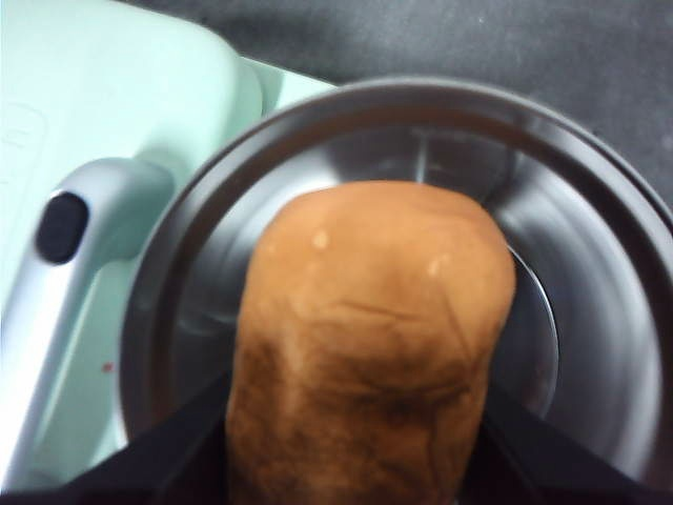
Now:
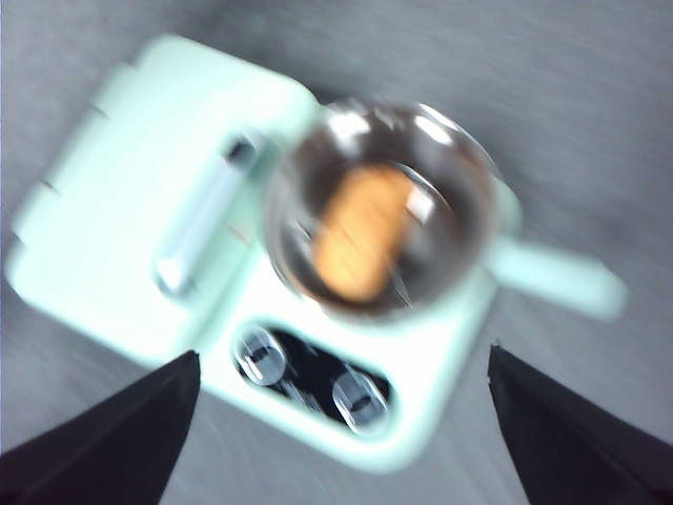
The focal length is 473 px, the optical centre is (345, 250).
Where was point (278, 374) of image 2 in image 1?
out of view
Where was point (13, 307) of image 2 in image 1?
out of view
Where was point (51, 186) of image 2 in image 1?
out of view
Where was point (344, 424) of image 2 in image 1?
out of view
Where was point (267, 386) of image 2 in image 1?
out of view
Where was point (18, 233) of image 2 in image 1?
out of view
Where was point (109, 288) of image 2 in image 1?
out of view
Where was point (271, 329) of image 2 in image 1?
out of view
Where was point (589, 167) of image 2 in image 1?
out of view
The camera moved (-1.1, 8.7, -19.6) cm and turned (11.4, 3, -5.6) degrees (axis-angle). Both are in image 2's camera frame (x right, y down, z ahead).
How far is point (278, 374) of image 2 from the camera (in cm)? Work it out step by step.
Same point in image 1: out of view, so can't triangulate
Depth by eye ≈ 36.5 cm
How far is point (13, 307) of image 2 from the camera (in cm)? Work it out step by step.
Same point in image 1: out of view, so can't triangulate
Depth by eye ≈ 45.3 cm
